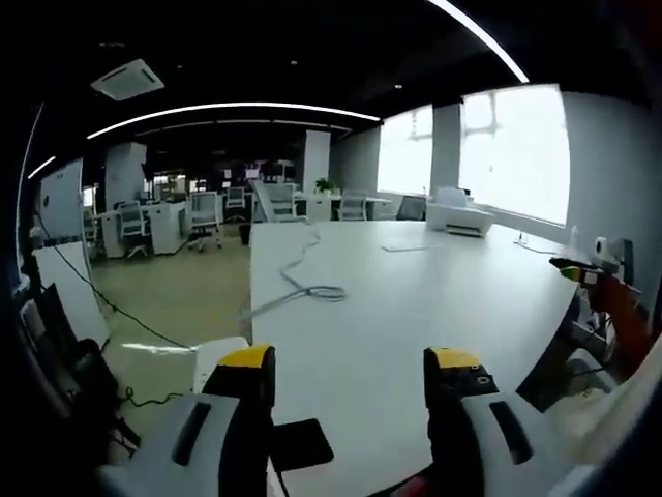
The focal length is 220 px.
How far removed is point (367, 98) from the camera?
11.256 feet

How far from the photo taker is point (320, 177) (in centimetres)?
559.1

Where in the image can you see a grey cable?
[300, 285]

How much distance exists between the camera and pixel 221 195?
4.52 meters

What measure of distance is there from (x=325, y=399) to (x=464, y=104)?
3.76m

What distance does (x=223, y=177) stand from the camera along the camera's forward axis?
4506mm

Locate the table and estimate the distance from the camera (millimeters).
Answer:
(433, 300), 404 millimeters

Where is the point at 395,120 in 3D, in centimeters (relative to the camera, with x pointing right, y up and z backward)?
(105.9, 272.2, -397.2)

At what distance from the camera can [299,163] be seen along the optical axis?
5.46 metres

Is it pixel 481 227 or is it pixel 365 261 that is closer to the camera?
pixel 365 261

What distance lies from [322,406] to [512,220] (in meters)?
2.91

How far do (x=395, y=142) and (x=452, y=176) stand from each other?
67.61 inches

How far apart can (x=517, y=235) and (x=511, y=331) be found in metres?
1.58

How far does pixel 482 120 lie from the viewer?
88.66 inches

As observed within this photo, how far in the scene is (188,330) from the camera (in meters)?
1.18

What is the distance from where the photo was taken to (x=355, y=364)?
0.791 ft

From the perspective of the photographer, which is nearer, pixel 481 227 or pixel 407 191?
pixel 481 227

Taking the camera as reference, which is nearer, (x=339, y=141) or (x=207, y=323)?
(x=207, y=323)

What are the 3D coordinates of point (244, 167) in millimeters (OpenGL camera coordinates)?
(-2532, 2030, -4741)
